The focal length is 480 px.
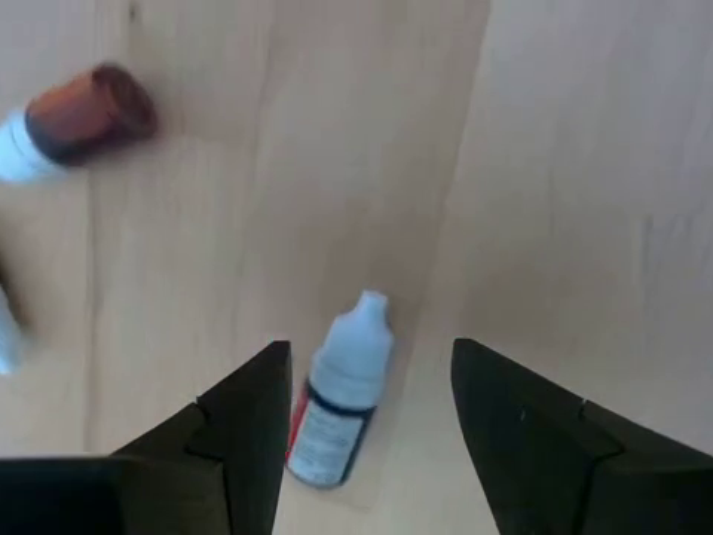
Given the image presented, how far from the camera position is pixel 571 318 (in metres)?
0.114

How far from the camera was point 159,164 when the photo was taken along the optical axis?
12.2 centimetres

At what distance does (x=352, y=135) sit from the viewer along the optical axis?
0.368 feet

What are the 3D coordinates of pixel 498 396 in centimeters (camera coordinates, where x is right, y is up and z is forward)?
(2.4, -2.2, 8.5)

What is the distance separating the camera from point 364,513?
0.447ft

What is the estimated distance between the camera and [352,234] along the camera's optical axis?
118 mm

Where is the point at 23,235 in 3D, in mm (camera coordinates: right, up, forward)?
(-98, 9, 134)

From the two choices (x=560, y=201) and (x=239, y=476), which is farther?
(x=560, y=201)

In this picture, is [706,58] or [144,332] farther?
[144,332]

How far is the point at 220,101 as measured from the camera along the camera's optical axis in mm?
115

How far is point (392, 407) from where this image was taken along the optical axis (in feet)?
0.416

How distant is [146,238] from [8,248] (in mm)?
48

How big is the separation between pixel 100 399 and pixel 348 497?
0.081m

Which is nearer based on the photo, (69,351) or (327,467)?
(327,467)

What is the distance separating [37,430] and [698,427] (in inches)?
7.43

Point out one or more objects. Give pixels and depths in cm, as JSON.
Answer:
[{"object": "red-and-black label", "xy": [336, 404], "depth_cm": 11.1}]

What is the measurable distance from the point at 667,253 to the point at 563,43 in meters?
0.050

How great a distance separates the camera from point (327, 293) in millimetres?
123
